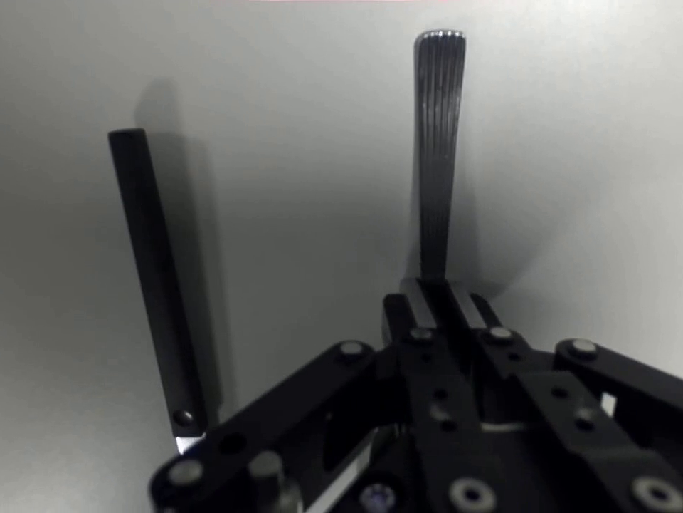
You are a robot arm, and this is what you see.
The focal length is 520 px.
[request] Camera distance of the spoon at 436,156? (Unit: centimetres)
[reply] 16 centimetres.
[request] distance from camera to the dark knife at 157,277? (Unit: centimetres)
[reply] 18 centimetres.
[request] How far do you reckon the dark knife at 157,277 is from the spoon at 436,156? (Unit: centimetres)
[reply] 10 centimetres.
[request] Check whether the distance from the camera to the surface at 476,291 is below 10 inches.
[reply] Yes.
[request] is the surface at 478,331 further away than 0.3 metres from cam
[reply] No.
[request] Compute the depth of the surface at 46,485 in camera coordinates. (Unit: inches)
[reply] 9 inches.
